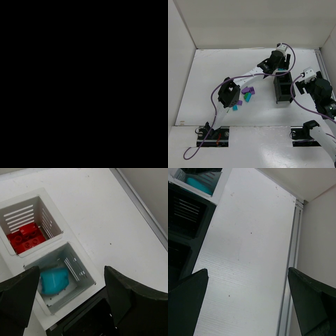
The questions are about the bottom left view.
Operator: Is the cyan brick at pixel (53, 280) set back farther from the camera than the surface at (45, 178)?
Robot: Nope
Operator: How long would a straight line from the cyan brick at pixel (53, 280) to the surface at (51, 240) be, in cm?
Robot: Around 8.7cm
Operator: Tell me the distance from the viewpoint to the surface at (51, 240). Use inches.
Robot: Around 7.9in
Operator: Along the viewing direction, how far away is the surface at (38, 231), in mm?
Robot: Around 284mm
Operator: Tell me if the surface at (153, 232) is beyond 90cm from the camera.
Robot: Nope
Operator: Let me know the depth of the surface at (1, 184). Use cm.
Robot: Around 34.3cm
